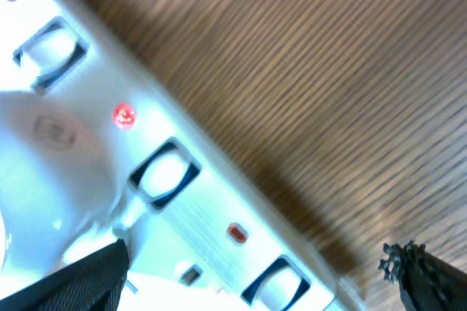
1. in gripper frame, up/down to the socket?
Up 0.013 metres
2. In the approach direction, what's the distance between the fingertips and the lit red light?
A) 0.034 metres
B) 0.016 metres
B) 0.016 metres
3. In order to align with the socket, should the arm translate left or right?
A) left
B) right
A) left
